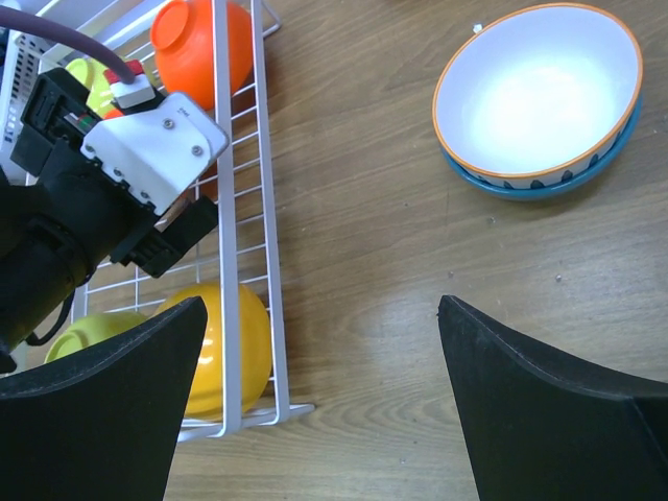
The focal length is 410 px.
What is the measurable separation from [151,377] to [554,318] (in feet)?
0.812

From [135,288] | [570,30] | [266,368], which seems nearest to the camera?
[570,30]

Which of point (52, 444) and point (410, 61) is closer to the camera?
point (52, 444)

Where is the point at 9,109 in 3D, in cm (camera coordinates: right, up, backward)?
(-40.2, 17.7, -49.8)

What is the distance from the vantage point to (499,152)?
24.1 centimetres

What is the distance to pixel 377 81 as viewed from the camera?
36.6 cm

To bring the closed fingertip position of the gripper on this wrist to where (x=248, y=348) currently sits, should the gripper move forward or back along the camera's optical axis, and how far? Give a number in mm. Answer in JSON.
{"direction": "forward", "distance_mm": 139}

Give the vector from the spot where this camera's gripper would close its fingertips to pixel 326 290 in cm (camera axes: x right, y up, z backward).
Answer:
(-0.3, -1.3, -20.0)

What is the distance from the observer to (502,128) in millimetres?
246

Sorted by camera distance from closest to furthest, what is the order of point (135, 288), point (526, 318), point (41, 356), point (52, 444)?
1. point (52, 444)
2. point (526, 318)
3. point (135, 288)
4. point (41, 356)

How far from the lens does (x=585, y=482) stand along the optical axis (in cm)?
6.5

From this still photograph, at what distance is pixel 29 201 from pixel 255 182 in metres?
0.221

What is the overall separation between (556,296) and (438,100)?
149 mm

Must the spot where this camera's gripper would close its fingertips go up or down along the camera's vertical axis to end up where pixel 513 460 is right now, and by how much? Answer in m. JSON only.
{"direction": "down", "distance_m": 0.025}

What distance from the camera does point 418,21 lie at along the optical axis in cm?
35.8

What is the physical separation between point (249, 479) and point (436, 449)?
170 millimetres

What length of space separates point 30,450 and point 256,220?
13.56 inches

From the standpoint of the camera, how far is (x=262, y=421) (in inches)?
10.87

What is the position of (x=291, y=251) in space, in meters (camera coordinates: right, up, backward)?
(-0.041, 0.002, -0.374)

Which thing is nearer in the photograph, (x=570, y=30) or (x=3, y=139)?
(x=570, y=30)

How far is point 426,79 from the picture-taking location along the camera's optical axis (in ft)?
1.125

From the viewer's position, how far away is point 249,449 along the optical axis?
356 millimetres

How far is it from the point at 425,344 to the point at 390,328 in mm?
29

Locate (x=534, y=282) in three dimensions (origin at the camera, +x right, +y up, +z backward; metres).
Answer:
(0.133, -0.020, -0.274)

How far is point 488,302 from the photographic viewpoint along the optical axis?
28.6 centimetres

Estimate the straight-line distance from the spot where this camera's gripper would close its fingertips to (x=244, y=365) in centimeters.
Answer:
15.8

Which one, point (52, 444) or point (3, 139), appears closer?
point (52, 444)
